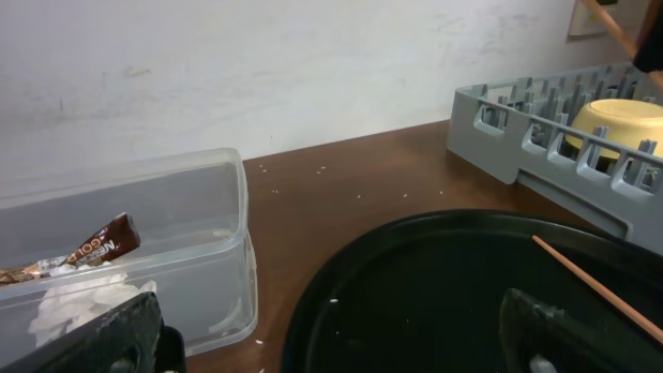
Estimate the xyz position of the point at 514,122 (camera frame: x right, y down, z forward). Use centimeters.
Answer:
(24.3, -8.4, 45.7)

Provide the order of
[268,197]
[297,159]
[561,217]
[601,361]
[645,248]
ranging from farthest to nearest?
[297,159] > [268,197] > [561,217] > [645,248] > [601,361]

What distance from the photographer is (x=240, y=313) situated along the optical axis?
295mm

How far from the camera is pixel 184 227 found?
1.399 feet

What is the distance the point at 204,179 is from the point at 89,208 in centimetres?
12.9

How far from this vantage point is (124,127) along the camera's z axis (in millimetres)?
535

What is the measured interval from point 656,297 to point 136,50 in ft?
2.190

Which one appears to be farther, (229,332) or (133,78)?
(133,78)

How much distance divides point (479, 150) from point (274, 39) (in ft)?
1.202

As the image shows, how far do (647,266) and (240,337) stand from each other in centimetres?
38.0

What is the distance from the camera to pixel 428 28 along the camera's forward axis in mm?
643

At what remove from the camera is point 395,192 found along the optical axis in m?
0.497

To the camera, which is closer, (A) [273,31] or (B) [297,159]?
(A) [273,31]

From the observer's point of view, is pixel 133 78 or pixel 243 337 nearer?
pixel 243 337

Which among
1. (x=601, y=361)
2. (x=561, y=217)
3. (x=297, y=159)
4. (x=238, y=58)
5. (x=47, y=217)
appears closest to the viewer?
(x=601, y=361)

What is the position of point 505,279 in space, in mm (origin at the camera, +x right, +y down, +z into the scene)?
(168, 90, 335)

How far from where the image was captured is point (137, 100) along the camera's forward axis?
525mm

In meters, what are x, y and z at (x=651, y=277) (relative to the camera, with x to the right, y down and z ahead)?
(0.297, 0.084, 0.318)

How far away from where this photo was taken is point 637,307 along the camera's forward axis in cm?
29.5

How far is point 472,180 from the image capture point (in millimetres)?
514

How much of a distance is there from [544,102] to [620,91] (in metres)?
0.125

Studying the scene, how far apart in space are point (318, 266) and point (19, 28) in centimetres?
48.7

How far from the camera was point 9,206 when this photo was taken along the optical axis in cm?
36.1
